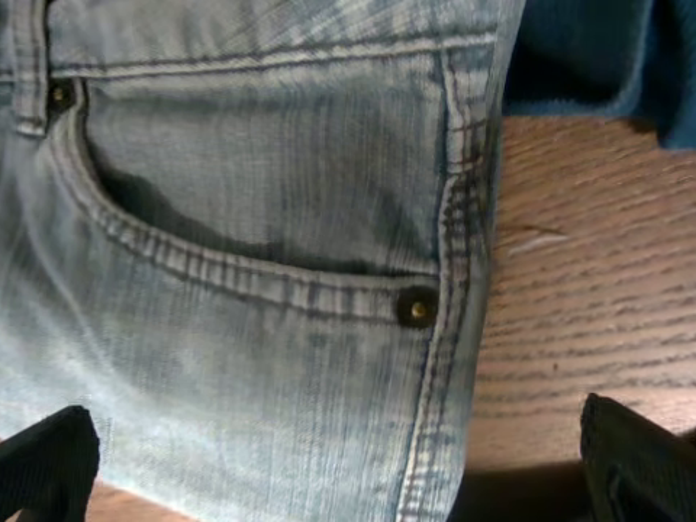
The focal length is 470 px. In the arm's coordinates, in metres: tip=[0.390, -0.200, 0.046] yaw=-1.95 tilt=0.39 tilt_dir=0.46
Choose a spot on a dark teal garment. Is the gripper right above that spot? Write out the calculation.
Dark teal garment: pixel (669, 63)
Spot straight below the gripper: (354, 371)
Gap right in the picture ≈ 0.068 m
Gap up in the picture ≈ 0.077 m
Picture right, in the arm's axes = (cos(yaw), sin(yaw)) = (cos(-1.95), sin(-1.95)) = (-0.370, -0.929)
Picture up, in the arm's axes = (-sin(yaw), cos(yaw)) = (0.929, -0.370)
Move = gap right × picture right + gap up × picture up = 0.068 × (-0.370, -0.929) + 0.077 × (0.929, -0.370) = (0.046, -0.092) m
Target = tip + move = (0.390, -0.200) + (0.046, -0.092) = (0.436, -0.292) m
Distance to move = √(0.046² + (-0.092)²) = 0.103 m
Lined up (within 0.02 m)? 0.103 ≥ 0.02, so no
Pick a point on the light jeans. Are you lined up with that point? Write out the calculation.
Light jeans: pixel (176, 180)
Spot straight below the gripper: (354, 371)
Gap right in the picture ≈ -0.058 m
Gap up in the picture ≈ 0.050 m
Picture right, in the arm's axes = (cos(yaw), sin(yaw)) = (cos(-1.95), sin(-1.95)) = (-0.370, -0.929)
Picture up, in the arm's axes = (-sin(yaw), cos(yaw)) = (0.929, -0.370)
Move = gap right × picture right + gap up × picture up = -0.058 × (-0.370, -0.929) + 0.050 × (0.929, -0.370) = (0.068, 0.035) m
Target = tip + move = (0.390, -0.200) + (0.068, 0.035) = (0.458, -0.165) m
Distance to move = √(0.068² + 0.035²) = 0.076 m
Lined up (within 0.02 m)? 0.076 ≥ 0.02, so no
